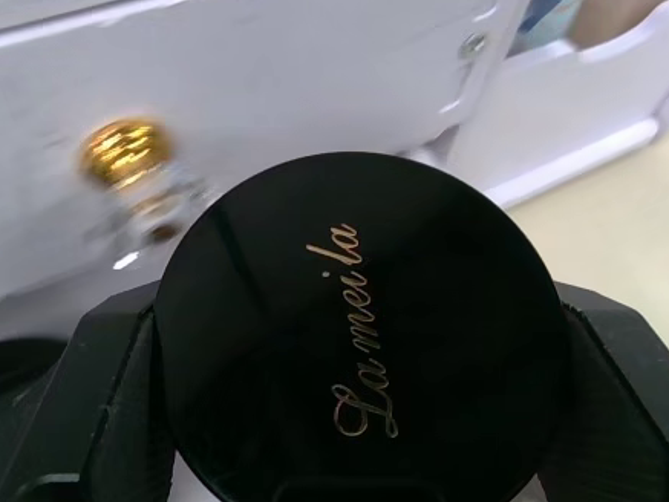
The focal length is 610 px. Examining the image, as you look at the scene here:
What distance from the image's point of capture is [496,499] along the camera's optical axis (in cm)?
7.0

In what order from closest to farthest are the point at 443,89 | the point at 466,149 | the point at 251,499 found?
1. the point at 251,499
2. the point at 443,89
3. the point at 466,149

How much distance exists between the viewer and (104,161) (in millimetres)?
92

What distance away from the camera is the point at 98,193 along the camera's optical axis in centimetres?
9.6

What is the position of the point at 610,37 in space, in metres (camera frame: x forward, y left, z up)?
(0.186, -0.083, 0.065)

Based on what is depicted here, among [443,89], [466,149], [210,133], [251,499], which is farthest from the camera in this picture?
[466,149]

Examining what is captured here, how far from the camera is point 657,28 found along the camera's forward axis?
179 mm

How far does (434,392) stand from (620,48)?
5.78 inches

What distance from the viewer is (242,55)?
0.296 feet

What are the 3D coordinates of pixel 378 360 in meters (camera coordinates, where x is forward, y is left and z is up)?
(0.075, -0.005, -0.013)

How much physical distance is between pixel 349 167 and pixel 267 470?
0.135 ft

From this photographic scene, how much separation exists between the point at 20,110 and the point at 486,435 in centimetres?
7.3

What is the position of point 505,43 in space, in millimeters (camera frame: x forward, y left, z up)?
(128, -36, 44)

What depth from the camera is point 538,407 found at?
0.242 ft

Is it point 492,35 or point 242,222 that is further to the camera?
point 492,35

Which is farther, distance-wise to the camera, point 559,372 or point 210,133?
point 210,133

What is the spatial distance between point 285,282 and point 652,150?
0.216m

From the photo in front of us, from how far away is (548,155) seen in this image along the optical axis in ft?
0.665

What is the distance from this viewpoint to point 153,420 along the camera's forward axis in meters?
0.074

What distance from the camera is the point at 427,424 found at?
72mm

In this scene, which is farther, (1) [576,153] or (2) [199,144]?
(1) [576,153]
